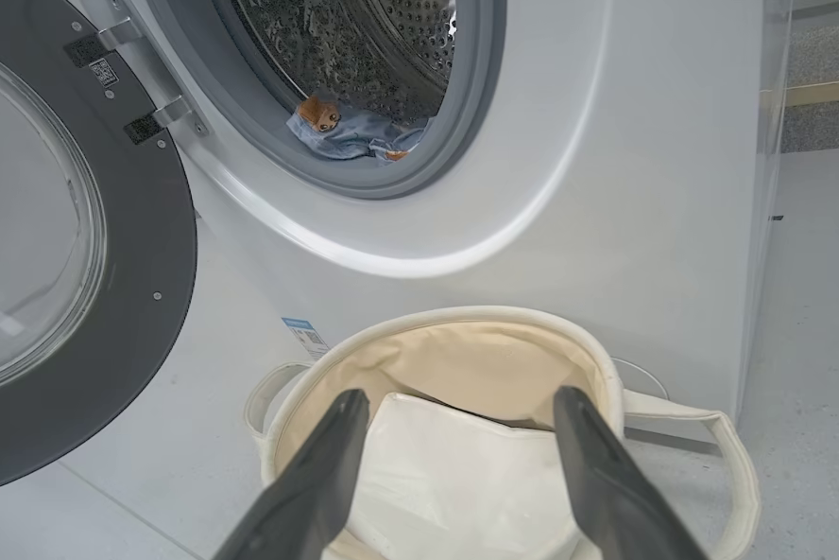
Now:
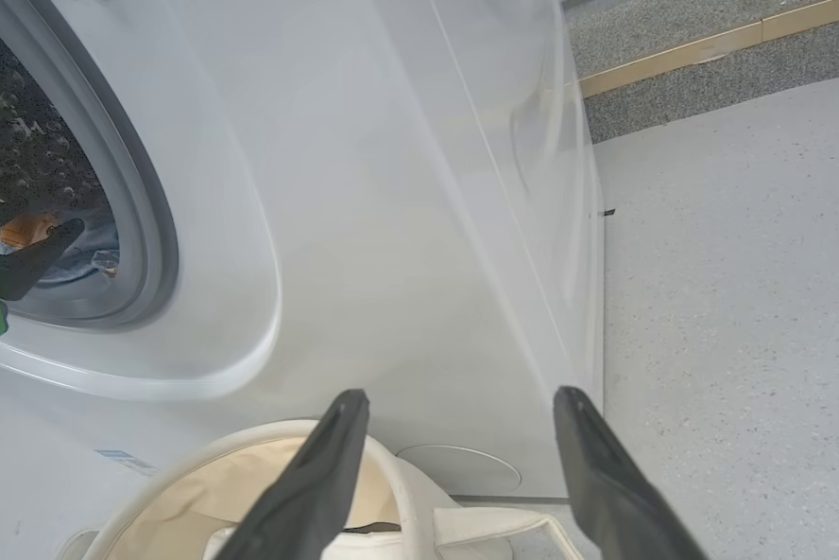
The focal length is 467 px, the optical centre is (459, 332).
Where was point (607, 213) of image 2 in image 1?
[776, 218]
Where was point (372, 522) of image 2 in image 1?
[524, 417]
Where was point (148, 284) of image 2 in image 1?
[430, 167]
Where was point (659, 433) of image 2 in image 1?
[793, 412]
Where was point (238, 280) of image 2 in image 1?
[511, 171]
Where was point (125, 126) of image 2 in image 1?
[498, 29]
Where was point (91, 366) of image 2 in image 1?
[330, 235]
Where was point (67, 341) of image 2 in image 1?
[324, 209]
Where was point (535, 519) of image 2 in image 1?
[702, 414]
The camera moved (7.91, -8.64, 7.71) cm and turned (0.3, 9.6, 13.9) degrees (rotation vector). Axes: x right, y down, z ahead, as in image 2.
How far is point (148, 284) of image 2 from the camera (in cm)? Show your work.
Same point in image 1: (430, 167)
Lens distortion: small
Without the rotation = (430, 167) rotated by (-0.3, -9.6, -13.9) degrees = (311, 186)
Parallax in x = 311 - 148 = 163 px
Pixels from centre = 311 - 459 = -148 px
Depth = (focal length * move right - pixels from centre * move ahead) / parallax = (467 * 7.91 - (-148) * 7.71) / 163 = (3693.97 - (-1141.08)) / 163 = 4835.05 / 163 = 29.7 cm
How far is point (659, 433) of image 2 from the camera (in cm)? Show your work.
Same point in image 1: (793, 412)
Lens distortion: small
Without the rotation = (793, 412) rotated by (-0.3, -9.6, -13.9) degrees = (696, 341)
Parallax in y = 341 - 433 = -92 px
Pixels from centre = 341 - 332 = 9 px
Depth = (focal length * move down - pixels from centre * move ahead) / parallax = (467 * (-8.64) - 9 * 7.71) / (-92) = (-4034.88 - 69.39) / (-92) = -4104.27 / (-92) = 44.6 cm
